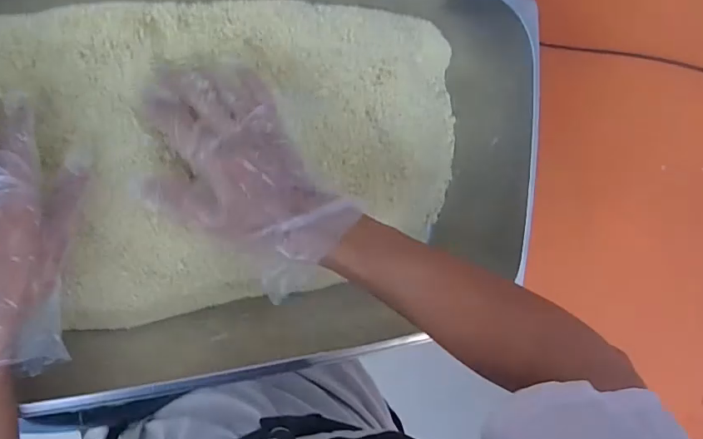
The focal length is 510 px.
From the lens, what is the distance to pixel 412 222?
56.9cm

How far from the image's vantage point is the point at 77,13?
0.36m

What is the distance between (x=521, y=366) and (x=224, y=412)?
26.6 cm

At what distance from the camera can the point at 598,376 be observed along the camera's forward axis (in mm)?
310

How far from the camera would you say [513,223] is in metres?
0.49

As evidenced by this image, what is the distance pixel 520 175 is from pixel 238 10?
30.2 cm

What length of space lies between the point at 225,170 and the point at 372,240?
0.403ft

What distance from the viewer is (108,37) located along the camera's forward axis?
0.38 meters

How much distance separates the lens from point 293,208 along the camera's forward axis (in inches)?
16.05

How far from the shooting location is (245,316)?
1.401 ft

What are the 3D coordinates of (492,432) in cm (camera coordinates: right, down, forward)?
(8.2, 11.2, 25.6)

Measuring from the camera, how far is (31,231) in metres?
0.28

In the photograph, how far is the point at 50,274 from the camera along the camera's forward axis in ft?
0.93

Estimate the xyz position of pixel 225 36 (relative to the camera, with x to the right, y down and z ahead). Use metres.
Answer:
(-0.107, -0.171, 0.436)

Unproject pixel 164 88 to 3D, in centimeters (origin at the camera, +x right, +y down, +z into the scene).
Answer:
(-15.2, -11.5, 40.2)
